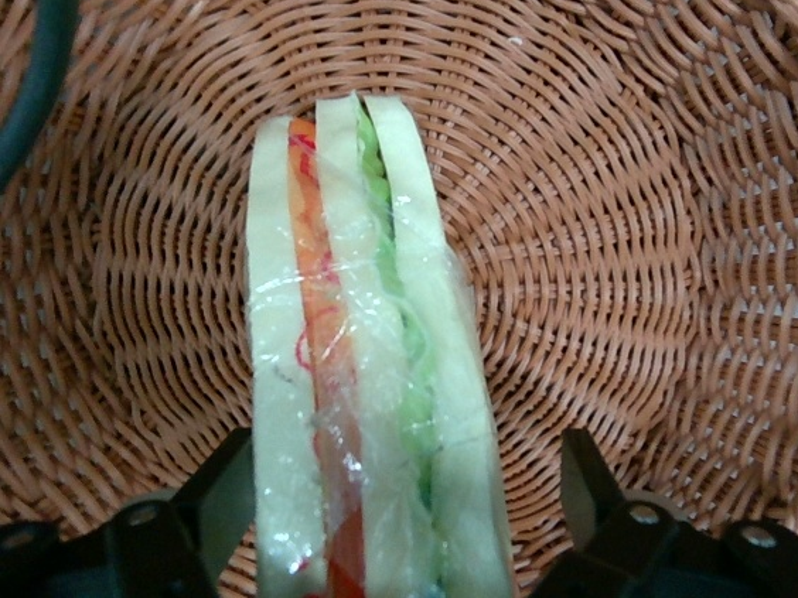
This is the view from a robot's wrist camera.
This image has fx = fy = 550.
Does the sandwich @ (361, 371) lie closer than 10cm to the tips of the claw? yes
